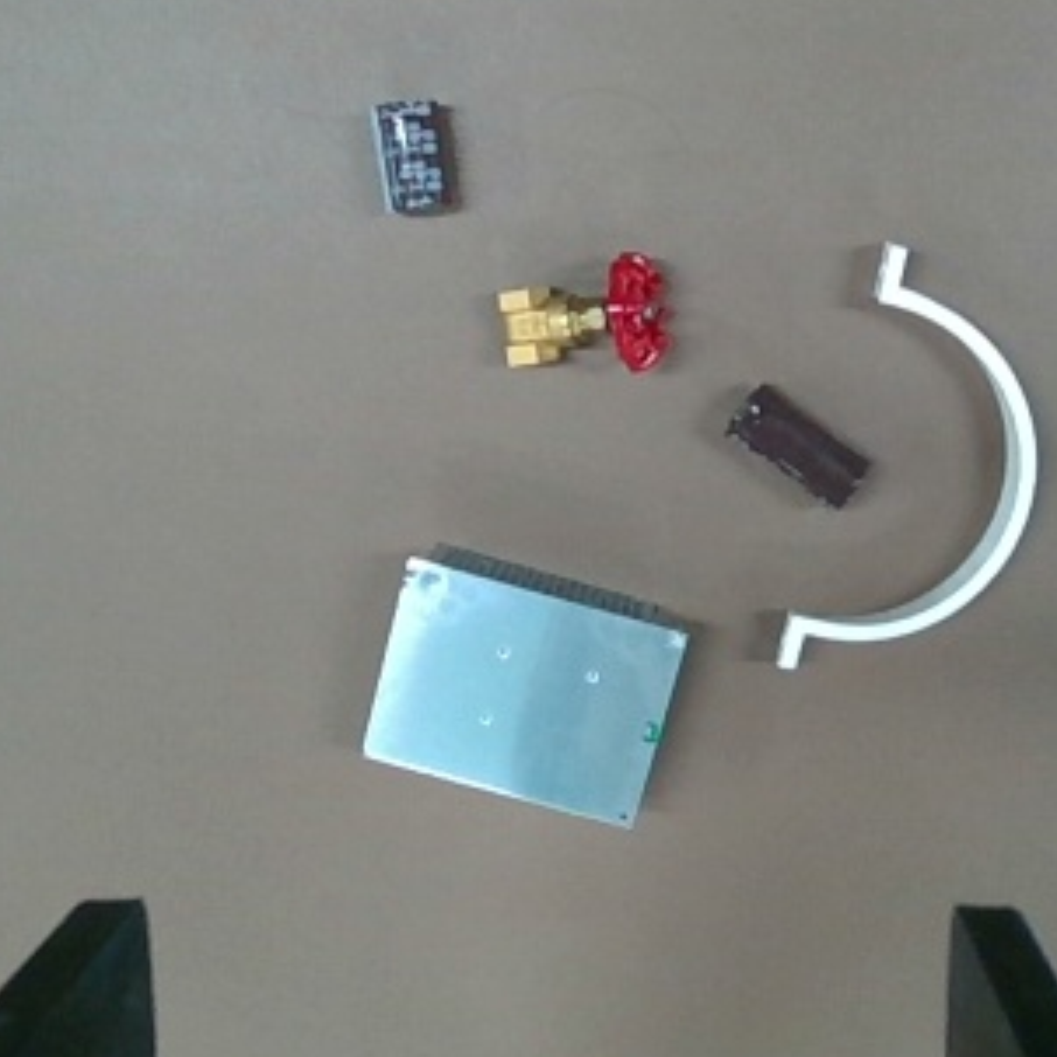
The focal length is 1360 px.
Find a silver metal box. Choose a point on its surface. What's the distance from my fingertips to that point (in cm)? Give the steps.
Where the fingertips would meet: pixel (549, 979), depth ~ 16.4 cm
Silver metal box: pixel (526, 687), depth ~ 61.5 cm
Forward = object depth - fingertip depth = 61.5 - 16.4 = 45.1 cm
Right of the fingertips ~ -3.8 cm
Down from the fingertips ~ 3.8 cm
Total distance = sqrt(forward**2 + right**2 + down**2) = sqrt(45.1**2 + (-3.8)**2 + 3.8**2) = 45.4 cm
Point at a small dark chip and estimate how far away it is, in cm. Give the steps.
Pixel: (775, 425)
Opposite edges: (744, 406), (855, 485)
Size in the image = sqrt((855 - 744)**2 + (485 - 406)**2) = 136 px
Physical size ~ 6.1 cm
Depth = focal length * physical size / size in the image = 1360 * 6.1 / 136 = 61.0 cm
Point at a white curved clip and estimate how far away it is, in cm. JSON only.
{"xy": [845, 628], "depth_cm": 62.0}
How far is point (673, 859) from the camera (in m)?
0.664
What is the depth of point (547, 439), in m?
0.633
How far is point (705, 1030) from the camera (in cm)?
67.9
